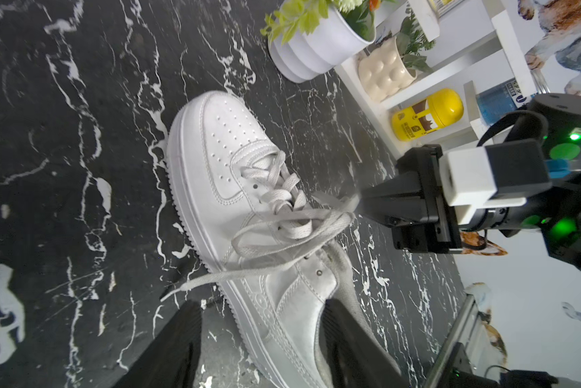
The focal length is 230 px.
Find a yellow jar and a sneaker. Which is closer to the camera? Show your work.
Yellow jar: pixel (438, 111), depth: about 46.4 cm
Sneaker: pixel (270, 253), depth: about 16.8 cm
Compare the depths: 16.8 < 46.4
Closer to the camera: sneaker
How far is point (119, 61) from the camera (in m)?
0.211
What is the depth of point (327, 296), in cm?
15.5
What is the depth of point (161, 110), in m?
0.224
